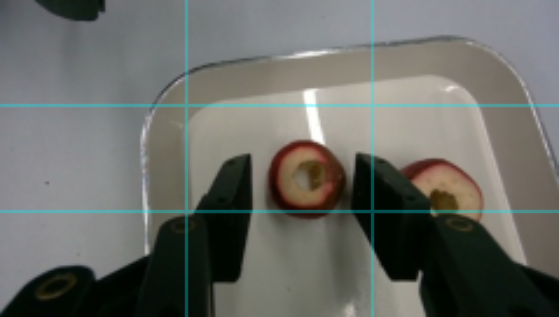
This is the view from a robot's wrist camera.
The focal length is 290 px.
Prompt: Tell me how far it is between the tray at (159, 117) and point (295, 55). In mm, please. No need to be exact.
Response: Around 59 mm.

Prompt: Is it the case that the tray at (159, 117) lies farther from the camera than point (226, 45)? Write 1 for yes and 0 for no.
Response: 0

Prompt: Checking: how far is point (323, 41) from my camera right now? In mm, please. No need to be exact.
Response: Around 136 mm.

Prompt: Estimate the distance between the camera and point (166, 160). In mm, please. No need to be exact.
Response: Around 115 mm.

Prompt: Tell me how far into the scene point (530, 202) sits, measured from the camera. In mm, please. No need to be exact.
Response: Around 111 mm.

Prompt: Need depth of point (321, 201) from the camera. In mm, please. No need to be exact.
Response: Around 99 mm.

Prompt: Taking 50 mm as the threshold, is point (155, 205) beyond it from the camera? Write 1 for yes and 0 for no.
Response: 1

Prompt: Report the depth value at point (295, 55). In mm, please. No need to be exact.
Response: Around 114 mm.

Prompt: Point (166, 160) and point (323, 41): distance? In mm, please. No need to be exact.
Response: Around 90 mm.

